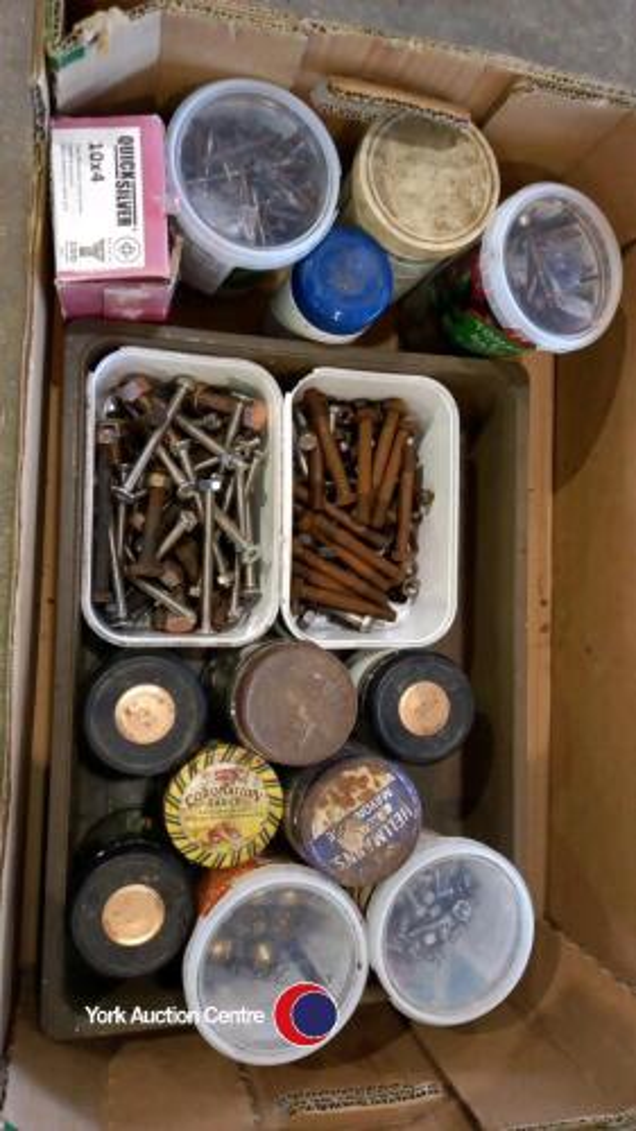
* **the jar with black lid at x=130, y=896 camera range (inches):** 37.3
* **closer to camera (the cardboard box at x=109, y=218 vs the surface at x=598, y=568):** cardboard box at x=109, y=218
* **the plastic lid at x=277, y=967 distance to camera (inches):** 37.6
